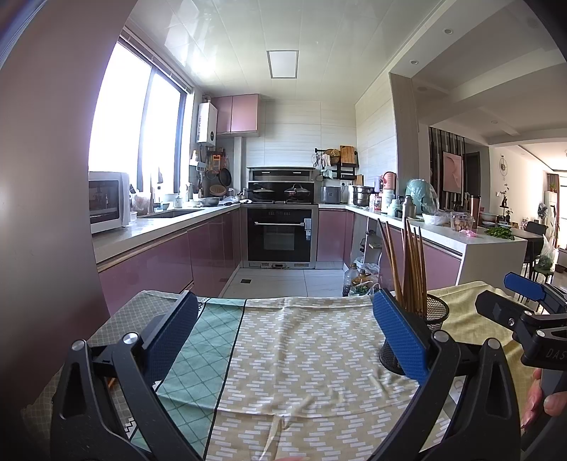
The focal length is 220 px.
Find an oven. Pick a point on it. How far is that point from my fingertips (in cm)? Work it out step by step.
Where the fingertips would meet: pixel (284, 286), depth ≈ 13.1 cm
Oven: pixel (278, 232), depth ≈ 257.3 cm
Ahead = object depth - fingertip depth = 257.3 - 13.1 = 244.2 cm
Right of the fingertips ≈ -7.5 cm
Down from the fingertips ≈ 0.1 cm
Straight-line distance = √(ahead² + right² + down²) = √(244.2² + (-7.5)² + 0.1²) = 244.3 cm
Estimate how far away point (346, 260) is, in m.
2.544
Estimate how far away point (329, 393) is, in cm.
21.4
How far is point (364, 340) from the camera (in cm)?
31.7
